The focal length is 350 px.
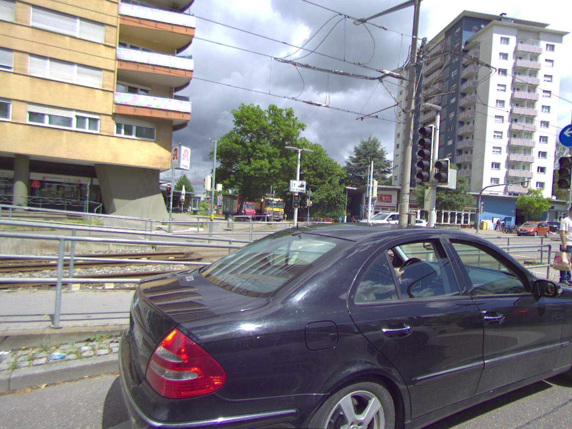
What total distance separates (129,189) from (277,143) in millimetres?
13419

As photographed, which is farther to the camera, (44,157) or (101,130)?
(44,157)

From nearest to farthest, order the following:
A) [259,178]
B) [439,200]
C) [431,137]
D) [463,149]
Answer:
[431,137] < [259,178] < [439,200] < [463,149]

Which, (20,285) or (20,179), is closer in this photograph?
(20,285)

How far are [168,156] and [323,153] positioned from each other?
44598mm

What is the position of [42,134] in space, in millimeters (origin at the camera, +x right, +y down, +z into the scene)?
(-14710, -4628, 21767)

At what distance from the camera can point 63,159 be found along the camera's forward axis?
2513cm

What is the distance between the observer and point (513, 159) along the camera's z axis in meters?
65.2

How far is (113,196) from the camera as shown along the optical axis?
80.8ft

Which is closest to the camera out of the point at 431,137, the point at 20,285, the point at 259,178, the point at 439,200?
the point at 20,285

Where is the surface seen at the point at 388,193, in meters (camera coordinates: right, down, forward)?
(17.56, -3.39, 59.57)

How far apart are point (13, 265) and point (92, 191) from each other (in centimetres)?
1995

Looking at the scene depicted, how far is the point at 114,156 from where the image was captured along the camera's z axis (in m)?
23.5

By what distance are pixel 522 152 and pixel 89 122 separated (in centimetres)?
6992

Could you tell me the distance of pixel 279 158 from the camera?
30.8 meters

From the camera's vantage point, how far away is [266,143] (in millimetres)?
31592

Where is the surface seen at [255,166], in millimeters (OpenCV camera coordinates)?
(-2475, -3804, 29322)

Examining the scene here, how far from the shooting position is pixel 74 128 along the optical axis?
22.5 meters

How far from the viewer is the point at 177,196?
52025mm

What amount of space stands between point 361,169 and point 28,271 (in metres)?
75.1

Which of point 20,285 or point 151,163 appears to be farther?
point 151,163

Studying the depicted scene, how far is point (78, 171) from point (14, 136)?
5132 millimetres

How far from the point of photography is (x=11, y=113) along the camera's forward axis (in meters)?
21.2
